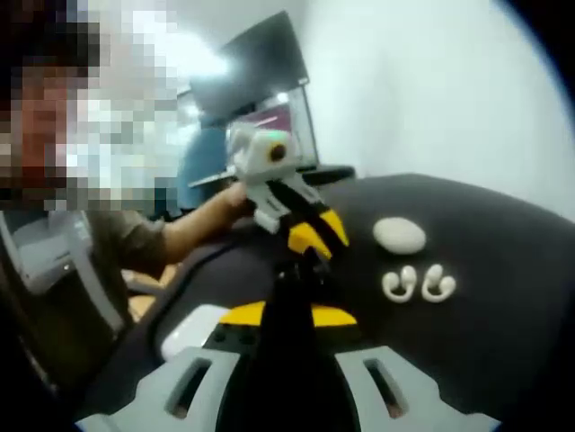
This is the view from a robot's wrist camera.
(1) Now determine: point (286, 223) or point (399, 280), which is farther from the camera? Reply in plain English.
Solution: Probably point (286, 223).
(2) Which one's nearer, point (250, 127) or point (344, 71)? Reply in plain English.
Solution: Going with point (250, 127).
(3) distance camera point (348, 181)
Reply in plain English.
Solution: Around 67.6 centimetres.
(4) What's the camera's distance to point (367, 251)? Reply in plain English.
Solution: Point (367, 251) sits about 19.1 centimetres away.
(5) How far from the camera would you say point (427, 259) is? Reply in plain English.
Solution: It's roughly 14.6 centimetres from the lens.
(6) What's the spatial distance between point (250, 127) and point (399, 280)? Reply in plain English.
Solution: 24.5 centimetres or so.
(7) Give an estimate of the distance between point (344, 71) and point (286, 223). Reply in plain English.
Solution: roughly 118.8 centimetres
